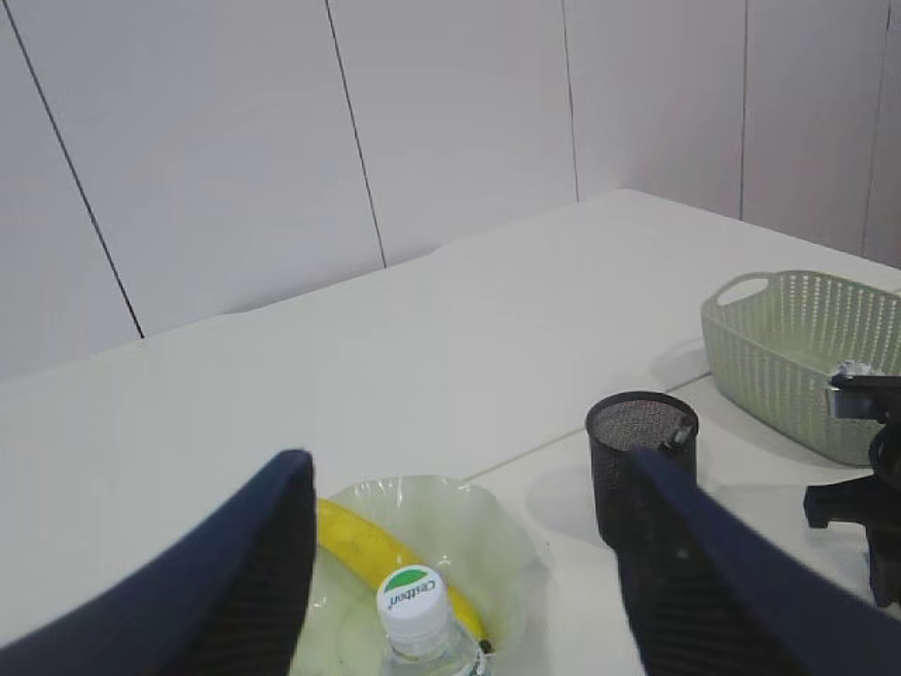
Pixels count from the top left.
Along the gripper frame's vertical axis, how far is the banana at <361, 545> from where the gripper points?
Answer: 28.2 cm down
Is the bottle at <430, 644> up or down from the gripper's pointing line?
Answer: down
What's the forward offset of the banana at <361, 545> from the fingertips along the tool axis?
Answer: roughly 33.0 cm
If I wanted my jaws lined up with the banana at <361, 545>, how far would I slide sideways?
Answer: 7.4 cm left
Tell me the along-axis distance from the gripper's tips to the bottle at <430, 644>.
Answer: roughly 13.9 cm
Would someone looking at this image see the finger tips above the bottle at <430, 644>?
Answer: yes
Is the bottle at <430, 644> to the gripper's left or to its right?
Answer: left
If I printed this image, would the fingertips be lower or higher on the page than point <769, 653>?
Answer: higher
